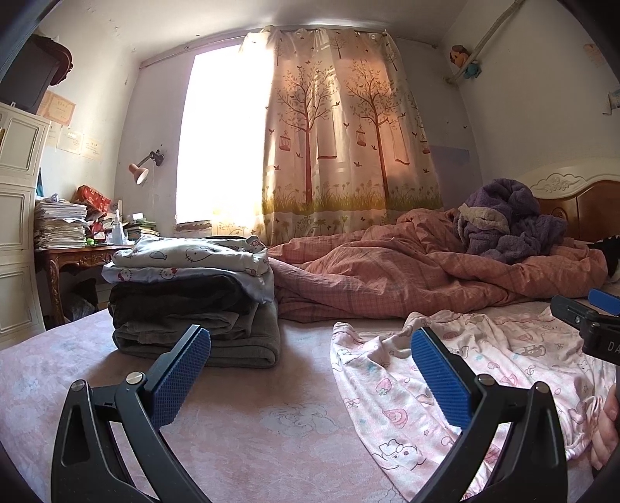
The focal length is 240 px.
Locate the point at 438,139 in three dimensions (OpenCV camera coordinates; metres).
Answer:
(0.961, -0.887, 1.415)

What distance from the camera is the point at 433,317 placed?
41.0 centimetres

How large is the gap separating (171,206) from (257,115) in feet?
2.782

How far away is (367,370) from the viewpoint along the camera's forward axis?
10.09 inches

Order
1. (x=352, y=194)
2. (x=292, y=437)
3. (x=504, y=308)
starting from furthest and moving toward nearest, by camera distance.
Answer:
(x=352, y=194)
(x=504, y=308)
(x=292, y=437)

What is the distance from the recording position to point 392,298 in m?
0.471

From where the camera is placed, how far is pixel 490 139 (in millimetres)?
1221

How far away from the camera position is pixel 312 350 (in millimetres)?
364

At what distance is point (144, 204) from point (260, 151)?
944 millimetres

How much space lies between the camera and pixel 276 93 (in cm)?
133.5

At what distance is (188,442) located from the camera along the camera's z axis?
14.6cm

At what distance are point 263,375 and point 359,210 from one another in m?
1.194

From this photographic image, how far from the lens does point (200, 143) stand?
4.567 ft

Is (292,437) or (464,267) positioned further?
(464,267)

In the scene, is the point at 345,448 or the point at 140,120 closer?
the point at 345,448

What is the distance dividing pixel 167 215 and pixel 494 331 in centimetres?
176.9

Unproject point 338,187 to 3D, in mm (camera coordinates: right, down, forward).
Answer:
(178, -423, 1367)

